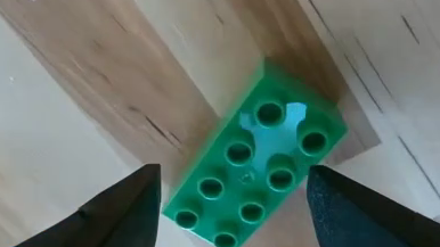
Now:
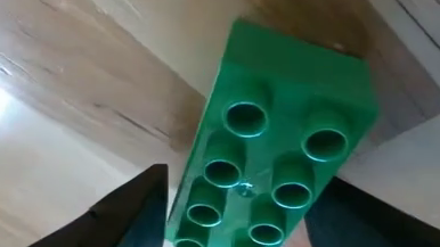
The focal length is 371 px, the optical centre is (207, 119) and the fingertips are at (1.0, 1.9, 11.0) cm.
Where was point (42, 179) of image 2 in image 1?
[57, 169]
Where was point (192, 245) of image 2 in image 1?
[189, 216]
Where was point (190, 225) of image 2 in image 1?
[194, 199]
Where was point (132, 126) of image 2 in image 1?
[154, 131]
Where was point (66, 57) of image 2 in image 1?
[123, 68]
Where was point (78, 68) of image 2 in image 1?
[128, 78]
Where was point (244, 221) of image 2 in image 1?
[233, 202]
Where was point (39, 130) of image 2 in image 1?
[75, 124]
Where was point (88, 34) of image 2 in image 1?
[145, 54]
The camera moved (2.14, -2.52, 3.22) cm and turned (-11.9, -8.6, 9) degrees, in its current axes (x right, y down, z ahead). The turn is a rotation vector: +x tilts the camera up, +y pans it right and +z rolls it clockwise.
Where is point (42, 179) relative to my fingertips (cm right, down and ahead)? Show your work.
In image 1: (57, 169)
Lens distortion: small
With the camera's turn undone = (57, 169) rotated by (11.9, 8.6, -9) degrees = (123, 109)
Parallax in x = 123 - 42 = 81 px
Pixels from centre = 123 - 207 = -84 px
Depth = (focal length × move right - pixels from centre × move ahead) / parallax = (371 × 2.14 - (-84) × 3.22) / 81 = (793.94 - (-270.48)) / 81 = 1064.42 / 81 = 13.1 cm
Right of the camera = (x - centre x) × depth / focal length = (42 - 207) × 13.1 / 371 = -5.8 cm
Down from the camera = (y - centre y) × depth / focal length = (179 - 119) × 13.1 / 371 = 2.1 cm
Offset = (right, down, depth) - fingertips = (-5.8, 2.1, 13.1) - (1.0, 1.9, 11.0) = (-6.8, 0.2, 2.1) cm
Between the fingers? no
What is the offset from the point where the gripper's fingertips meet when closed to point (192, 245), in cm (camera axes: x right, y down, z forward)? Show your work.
In image 1: (189, 216)
Lens distortion: small
With the camera's turn undone = (189, 216) rotated by (11.9, 8.6, -9) degrees = (254, 135)
Parallax in y = 135 - 245 = -110 px
Pixels from centre = 135 - 119 = 16 px
Depth = (focal length × move down - pixels from centre × move ahead) / parallax = (371 × (-2.52) - 16 × 3.22) / (-110) = (-934.92 - 51.52) / (-110) = -986.44 / (-110) = 9.0 cm
Right of the camera = (x - centre x) × depth / focal length = (192 - 207) × 9.0 / 371 = -0.4 cm
Down from the camera = (y - centre y) × depth / focal length = (245 - 119) × 9.0 / 371 = 3.1 cm
Offset = (right, down, depth) - fingertips = (-0.4, 3.1, 9.0) - (1.0, 1.9, 11.0) = (-1.4, 1.2, -2.0) cm
Between the fingers? yes
